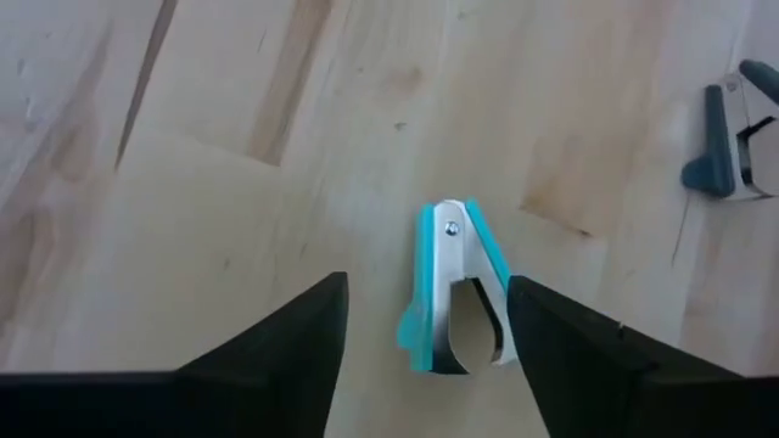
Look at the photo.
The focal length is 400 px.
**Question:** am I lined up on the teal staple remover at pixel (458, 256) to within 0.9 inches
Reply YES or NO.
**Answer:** YES

